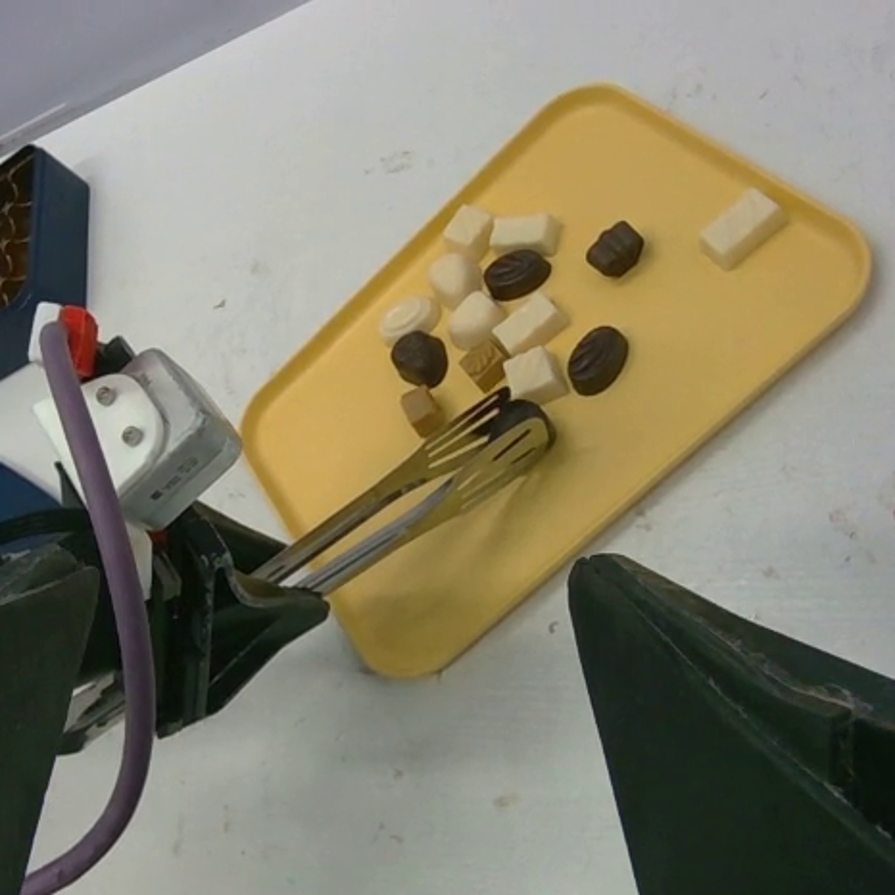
Identify which of the cream cube at x=532, y=325 and the yellow tray at x=605, y=164 is farther from the gripper's fingertips.
the yellow tray
In terms of horizontal position, does the gripper sit left of the chocolate at x=515, y=273?
yep
